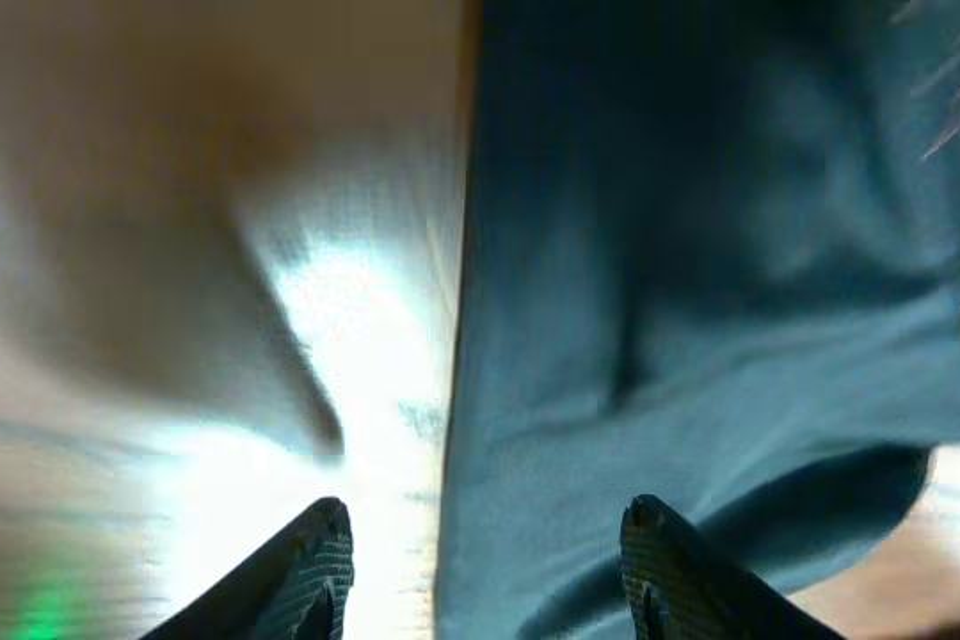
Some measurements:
Prompt: Please state the horizontal and vertical adjustment that aligns the gripper's axis with the dark cloth near (715,356). Report lengths in cm. Round it. Use signs: + is right and up.
Response: [+5, +1]

Prompt: how far in front of the tool tip is the dark cloth near (715,356), along the approach
Report lengths in cm. Round it.
Response: 3

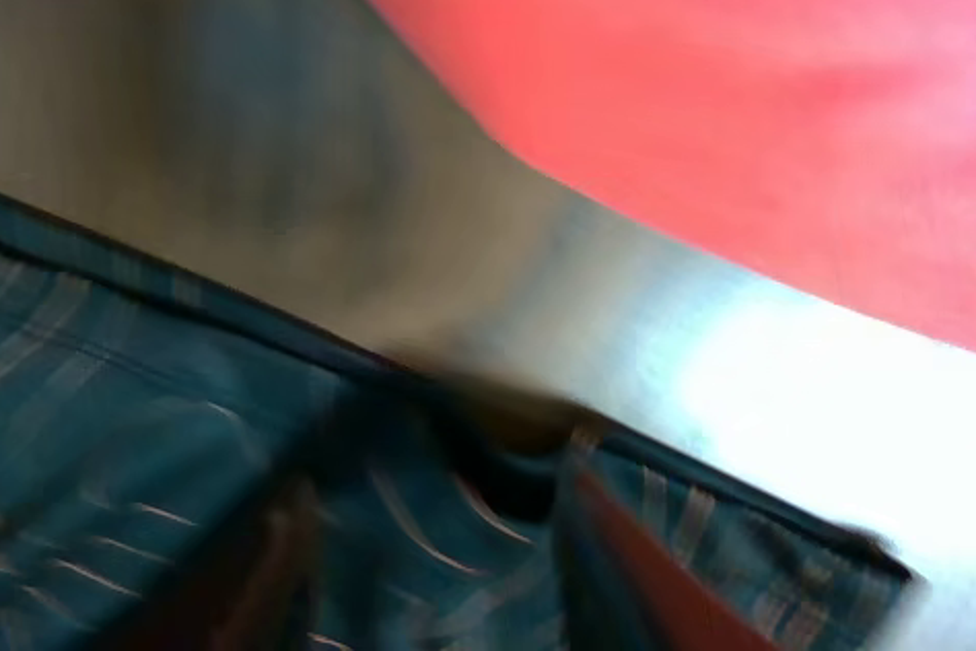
Prompt: how far in front of the tool tip is the jersey hem near (192,307), along the approach
Report lengths in cm. Round it.
Response: 7

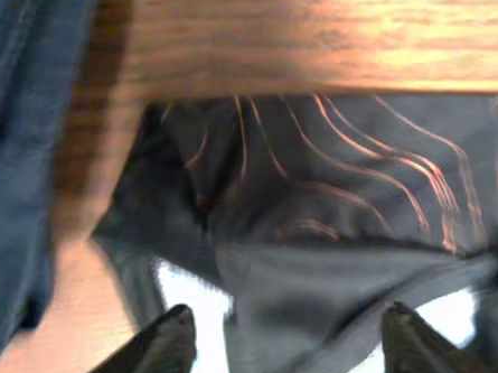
Prompt: how far in front of the tool tip is the jersey fabric near (332,182), along the approach
Report lengths in cm. Round it.
Response: 7

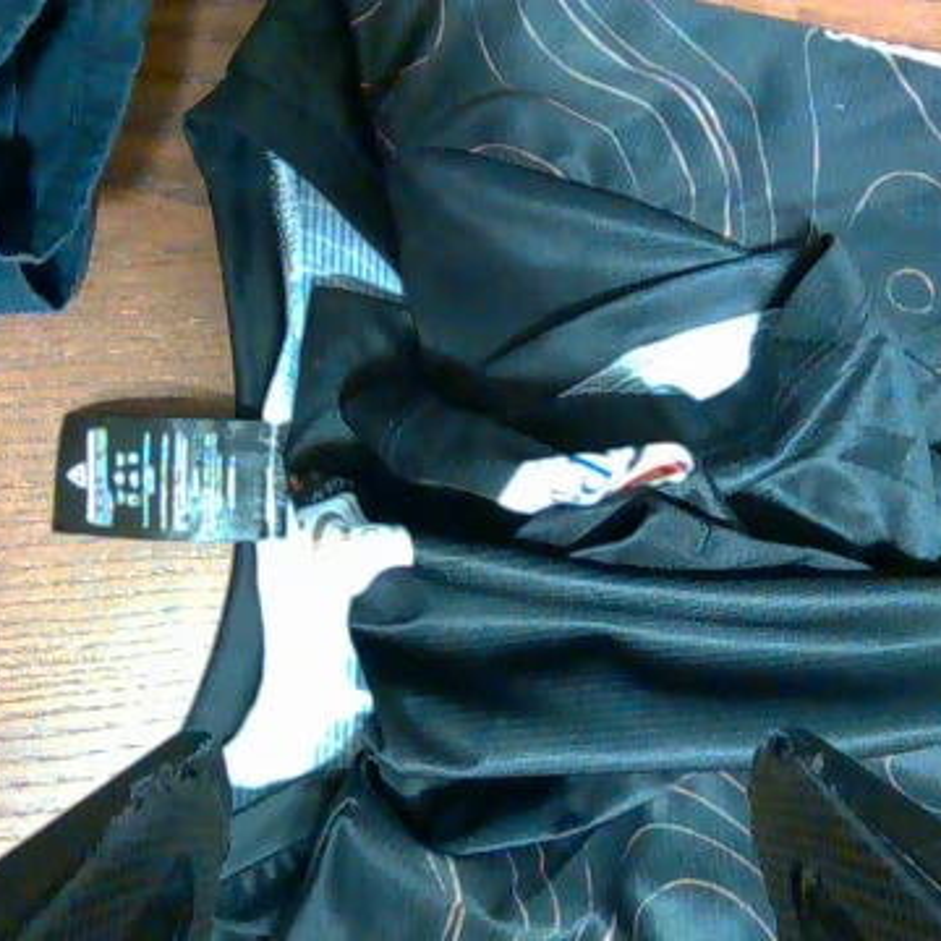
Prompt: how far in front of the tool tip is the black tag near (168,474), along the approach
Report lengths in cm. Round it.
Response: 12

